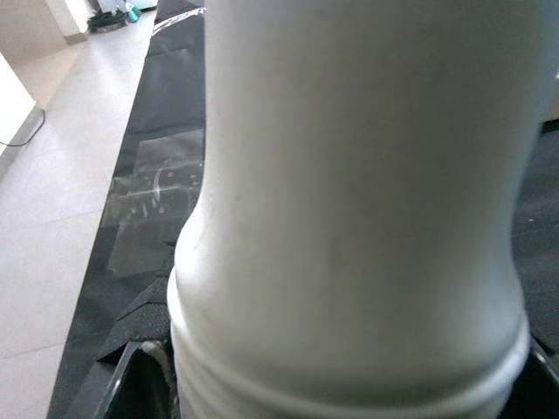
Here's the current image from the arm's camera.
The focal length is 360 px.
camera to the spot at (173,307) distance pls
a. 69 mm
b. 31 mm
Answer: a
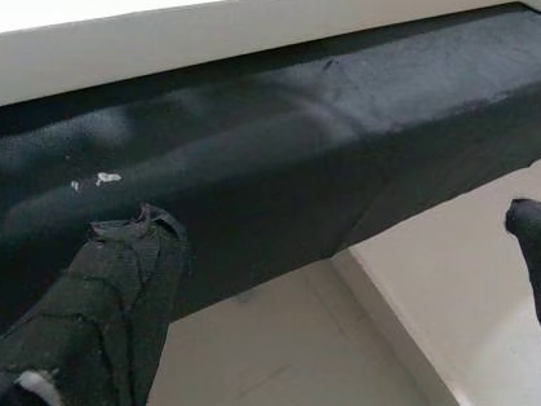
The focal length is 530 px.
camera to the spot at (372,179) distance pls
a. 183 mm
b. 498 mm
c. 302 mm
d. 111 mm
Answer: c
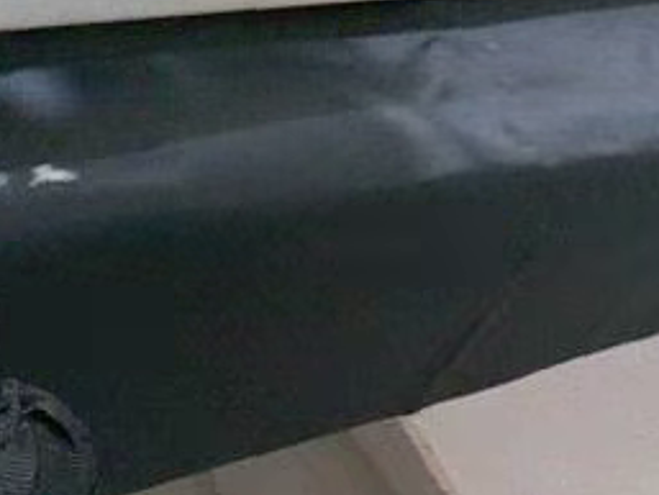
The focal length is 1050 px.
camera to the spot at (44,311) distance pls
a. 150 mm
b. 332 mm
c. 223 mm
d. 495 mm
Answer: c
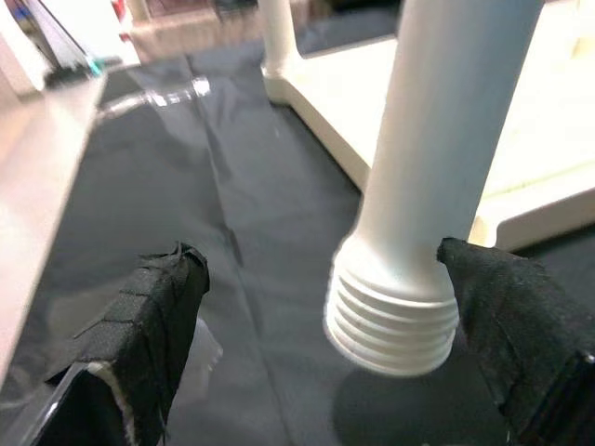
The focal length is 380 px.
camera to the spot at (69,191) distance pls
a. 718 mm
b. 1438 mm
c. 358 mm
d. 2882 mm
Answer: c
